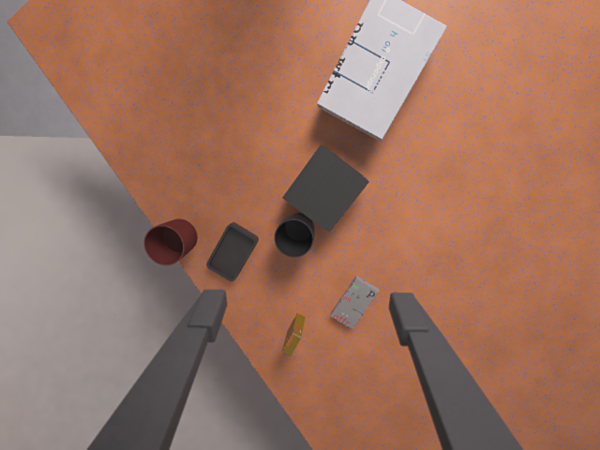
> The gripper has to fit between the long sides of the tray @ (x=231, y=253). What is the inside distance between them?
3.9 centimeters
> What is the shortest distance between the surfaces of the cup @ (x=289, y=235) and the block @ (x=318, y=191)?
0.5 centimeters
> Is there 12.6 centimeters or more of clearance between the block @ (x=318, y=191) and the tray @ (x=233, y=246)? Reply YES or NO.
NO
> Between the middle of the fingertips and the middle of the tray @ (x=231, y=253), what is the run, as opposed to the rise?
16.1 centimeters
